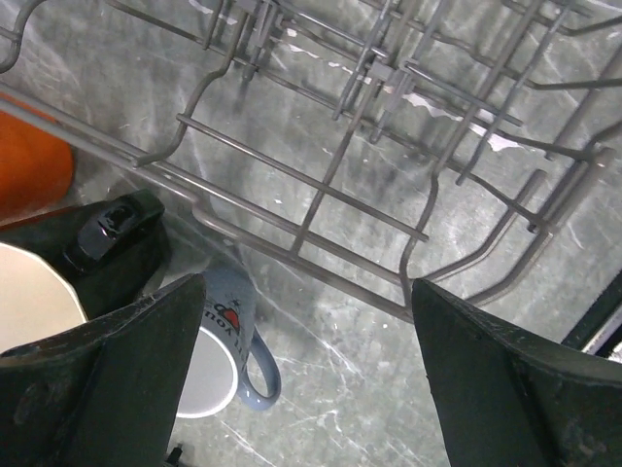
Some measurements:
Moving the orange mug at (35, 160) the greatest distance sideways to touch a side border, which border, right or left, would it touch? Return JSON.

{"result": "right"}

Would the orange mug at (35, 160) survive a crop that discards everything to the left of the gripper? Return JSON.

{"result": "no"}

